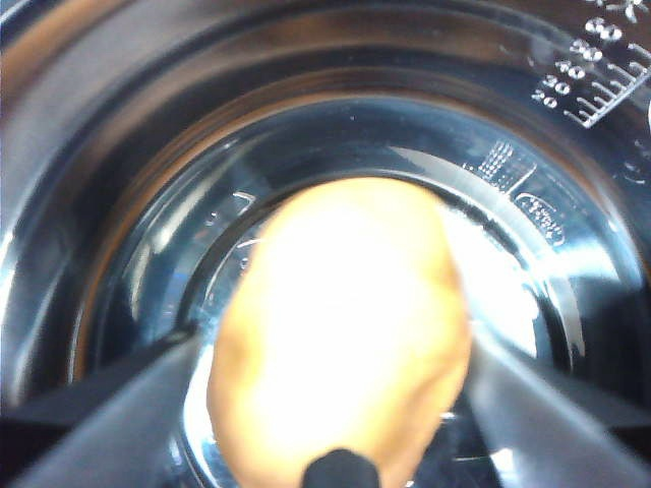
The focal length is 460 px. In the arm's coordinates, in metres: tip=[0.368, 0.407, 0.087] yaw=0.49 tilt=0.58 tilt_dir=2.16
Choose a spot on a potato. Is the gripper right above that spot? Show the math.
Potato: at (341, 325)
Going straight down, the gripper lands at: (333, 331)
Gap right in the image ≈ 0.004 m
Gap up in the image ≈ 0.000 m
Image right, in the arm's axes = (cos(yaw), sin(yaw)) = (cos(0.49), sin(0.49)) = (0.882, 0.471)
Image up, in the arm's axes = (-sin(yaw), cos(yaw)) = (-0.471, 0.882)
Move = gap right × image right + gap up × image up = 0.004 × (0.882, 0.471) + 0.000 × (-0.471, 0.882) = (0.004, 0.002) m
Goal = tip + move = (0.368, 0.407) + (0.004, 0.002) = (0.372, 0.409) m
Length of the move = √(0.004² + 0.002²) = 0.004 m
Lined up (within 0.02 m)? 0.004 < 0.02, so yes
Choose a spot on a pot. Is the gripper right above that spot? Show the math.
Pot: at (93, 153)
Going straight down, the gripper lands at: (333, 331)
Gap right in the image ≈ -0.066 m
Gap up in the image ≈ 0.048 m
Image right, in the arm's axes = (cos(yaw), sin(yaw)) = (cos(0.49), sin(0.49)) = (0.882, 0.471)
Image up, in the arm's axes = (-sin(yaw), cos(yaw)) = (-0.471, 0.882)
Move = gap right × image right + gap up × image up = -0.066 × (0.882, 0.471) + 0.048 × (-0.471, 0.882) = (-0.081, 0.011) m
Goal = tip + move = (0.368, 0.407) + (-0.081, 0.011) = (0.287, 0.418) m
Length of the move = √((-0.081)² + 0.011²) = 0.082 m
Lined up (within 0.02 m)? 0.082 ≥ 0.02, so no
